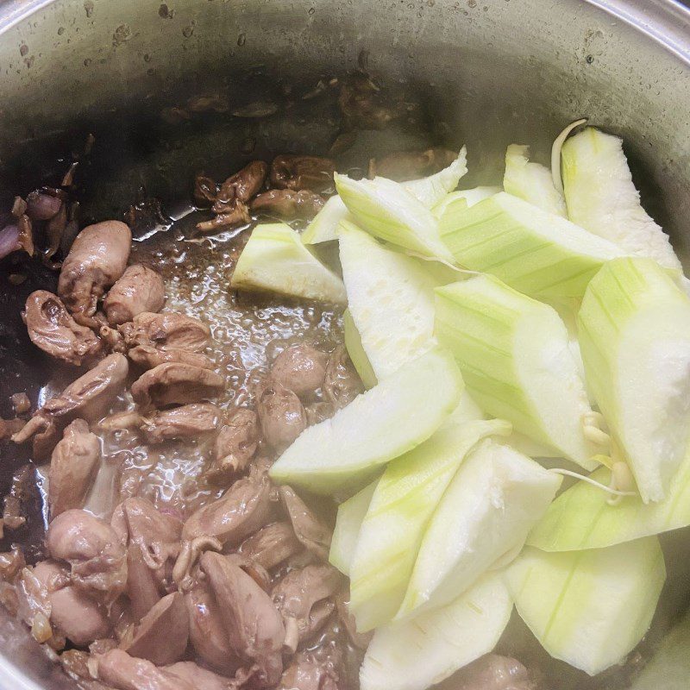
> Tell me: the winter melon wedge at (406, 517) or pixel (381, 134), which is nearer the camera?
the winter melon wedge at (406, 517)
> Looking at this photo, what's the depth of pixel (454, 475)?
approximately 295 mm
> How far into the scene is pixel (311, 326), counting from the camera?
approximately 376 mm
